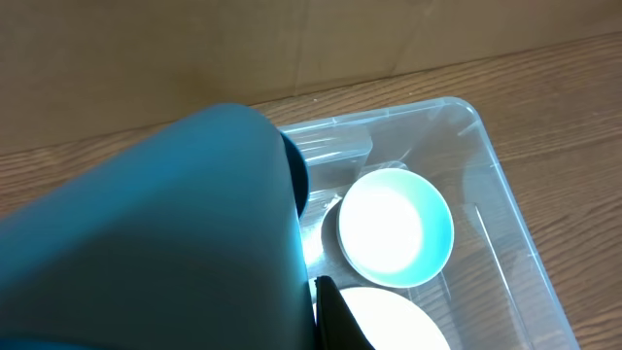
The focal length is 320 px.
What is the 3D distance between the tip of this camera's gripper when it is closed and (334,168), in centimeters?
24.3

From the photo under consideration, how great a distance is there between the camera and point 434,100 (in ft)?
0.967

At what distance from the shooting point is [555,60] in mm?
508

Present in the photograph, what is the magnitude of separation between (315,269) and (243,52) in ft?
0.807

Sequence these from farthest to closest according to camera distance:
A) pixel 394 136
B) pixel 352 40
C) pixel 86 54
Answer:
pixel 352 40
pixel 394 136
pixel 86 54

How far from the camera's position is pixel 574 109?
0.483 meters

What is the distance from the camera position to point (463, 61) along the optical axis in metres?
0.477

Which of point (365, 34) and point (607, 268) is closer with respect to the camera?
point (365, 34)

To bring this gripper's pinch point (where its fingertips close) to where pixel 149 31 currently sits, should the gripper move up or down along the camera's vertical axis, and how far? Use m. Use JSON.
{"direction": "up", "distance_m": 0.150}

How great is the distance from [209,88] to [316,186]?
0.538 feet

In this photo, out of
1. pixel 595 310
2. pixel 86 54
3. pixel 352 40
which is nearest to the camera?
pixel 86 54

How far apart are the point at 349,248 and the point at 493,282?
144 millimetres

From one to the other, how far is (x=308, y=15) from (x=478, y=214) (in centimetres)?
25.0

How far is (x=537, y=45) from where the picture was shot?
0.498 meters

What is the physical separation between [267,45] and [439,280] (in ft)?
1.083

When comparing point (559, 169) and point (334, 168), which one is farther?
point (559, 169)

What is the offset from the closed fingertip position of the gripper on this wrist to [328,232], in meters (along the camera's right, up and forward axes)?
(0.021, -0.034, 0.282)

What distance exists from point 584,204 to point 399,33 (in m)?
0.353

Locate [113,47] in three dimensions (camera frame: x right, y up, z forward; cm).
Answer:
(-16.4, 10.6, 25.7)

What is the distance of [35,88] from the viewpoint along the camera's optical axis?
10.84 inches

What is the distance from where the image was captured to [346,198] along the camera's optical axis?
1.075ft

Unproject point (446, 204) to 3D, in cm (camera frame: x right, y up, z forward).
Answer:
(14.2, -3.0, 33.2)

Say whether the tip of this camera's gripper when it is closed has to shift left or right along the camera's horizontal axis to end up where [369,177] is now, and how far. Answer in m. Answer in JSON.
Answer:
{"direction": "right", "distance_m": 0.062}

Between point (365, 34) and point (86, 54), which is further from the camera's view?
point (365, 34)

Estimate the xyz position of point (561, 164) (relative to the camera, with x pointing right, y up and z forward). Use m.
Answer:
(0.359, 0.016, 0.450)

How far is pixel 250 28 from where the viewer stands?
0.283 metres

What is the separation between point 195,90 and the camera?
351 mm
